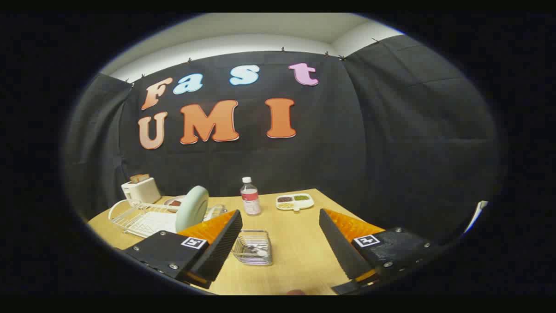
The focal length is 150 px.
Query: Tell me the distance between the camera and the wooden table near (299, 246). Tell me briefly.
Result: 13.4 inches from the camera.
Query: What is the distance between the camera and point (343, 81)? Tell me briefly.
Result: 31.0 inches or so.
Query: Can you tell how far the small dish near (174, 203) is from the camera? Tell me briefly.
Result: The small dish near (174, 203) sits about 23.6 inches away.
Query: Is the separation between point (185, 61) and the camera under 67 inches? Reply YES or NO.
Result: YES
Query: Is point (162, 124) less than 56 inches out from the lens? Reply YES or NO.
Result: YES
